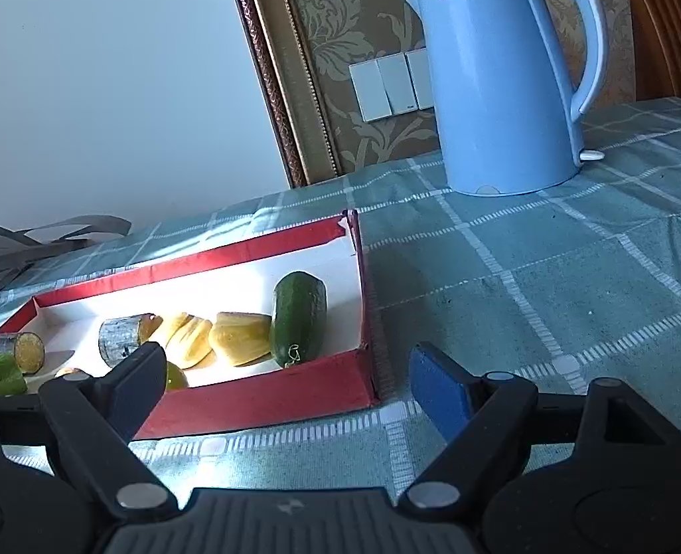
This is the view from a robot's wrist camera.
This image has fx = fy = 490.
1. Depth to the tall blue kettle at (506, 75), please.
1. 8 in
2. 16 in
2
2. Can you tell how much farther the camera is from pixel (30, 274) than from pixel (122, 467)?
1. 22 in
2. 14 in
1
3. Can you tell me which is farther away, pixel (227, 234) or pixel (476, 208)?
1. pixel (476, 208)
2. pixel (227, 234)
2
4. What distance is pixel (228, 157) from the camera at?
1. 30 in
2. 47 in
1
5. distance from camera to pixel (438, 201)?
1. 28 in
2. 19 in
2
6. Depth of pixel (393, 42) from the viewer?
1. 58 in
2. 27 in
3. 128 in
4. 12 in
2
7. Distance of the tall blue kettle at (506, 75) relative to pixel (476, 208)?
1. 5 in
2. 3 in
1
